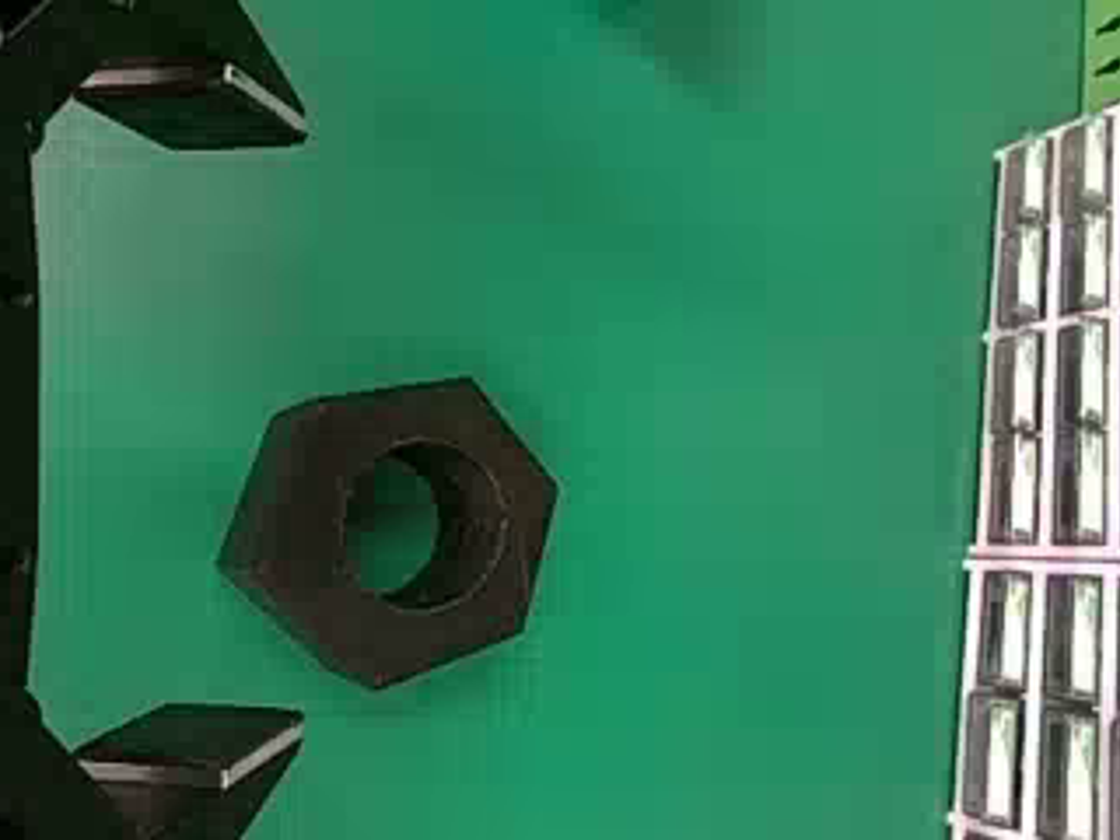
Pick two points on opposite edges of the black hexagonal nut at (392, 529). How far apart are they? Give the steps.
True size ≈ 8.9 cm
Edges: (344, 674), (442, 382)
Size in pixels = √((442 − 344)² + (674 − 382)²) = 308 px
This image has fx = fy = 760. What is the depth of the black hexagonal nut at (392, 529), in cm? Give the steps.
Distance from the camera = focal length × true size / size in pixels = 760 × 8.9 / 308 = 22.0 cm
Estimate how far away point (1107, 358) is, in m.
0.49
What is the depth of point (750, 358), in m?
0.40
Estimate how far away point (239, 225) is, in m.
0.25
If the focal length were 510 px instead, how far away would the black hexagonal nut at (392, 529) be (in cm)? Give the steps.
Distance from the camera = focal length × true size / size in pixels = 510 × 8.9 / 308 = 14.7 cm
